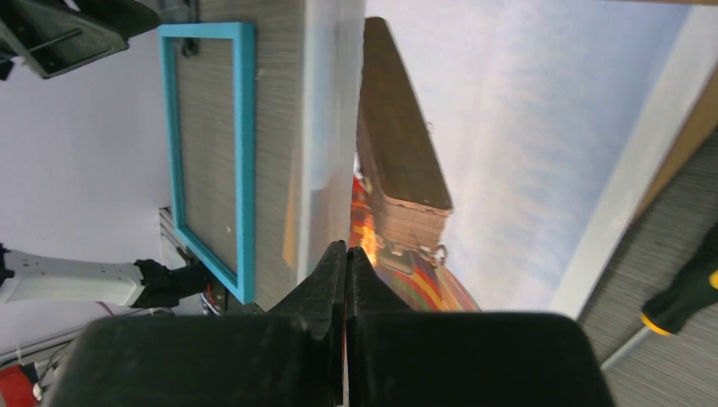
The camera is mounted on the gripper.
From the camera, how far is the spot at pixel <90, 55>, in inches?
around 12.7 inches
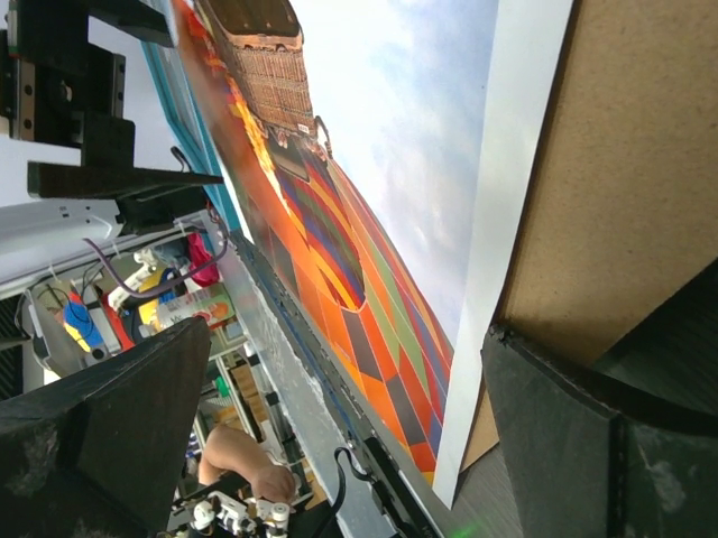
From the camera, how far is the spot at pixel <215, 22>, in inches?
around 10.3 inches
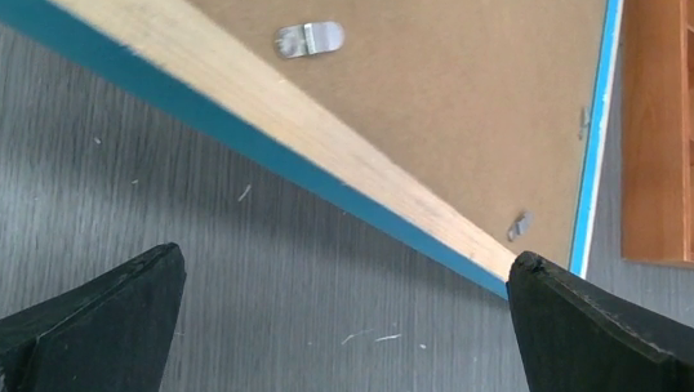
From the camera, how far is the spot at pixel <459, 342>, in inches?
around 13.2 inches
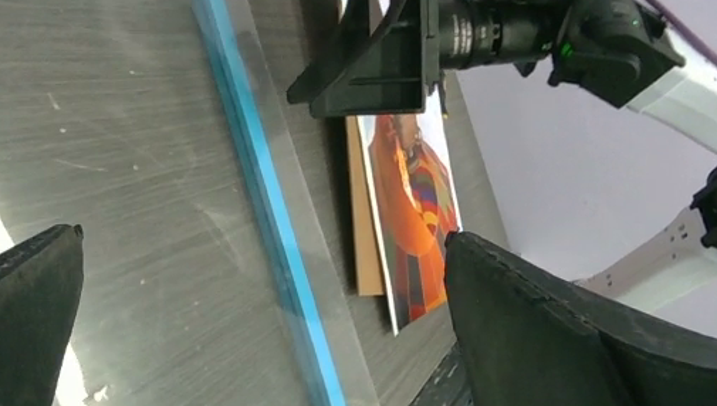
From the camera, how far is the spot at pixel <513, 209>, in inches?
around 44.8 inches
